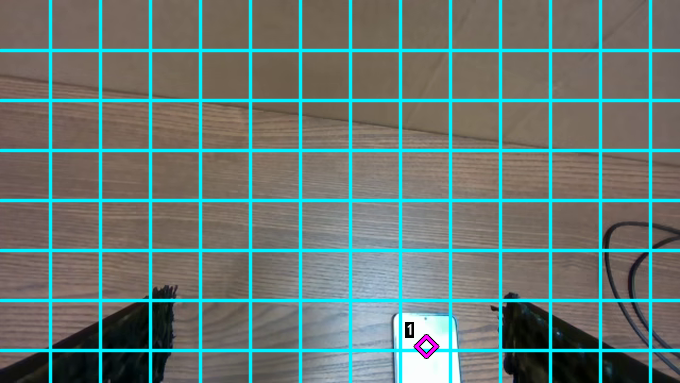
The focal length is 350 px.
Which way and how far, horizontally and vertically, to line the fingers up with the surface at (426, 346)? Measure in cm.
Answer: 9.7 right / 25.7 down
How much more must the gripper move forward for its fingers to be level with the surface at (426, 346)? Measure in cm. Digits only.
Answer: 20.4
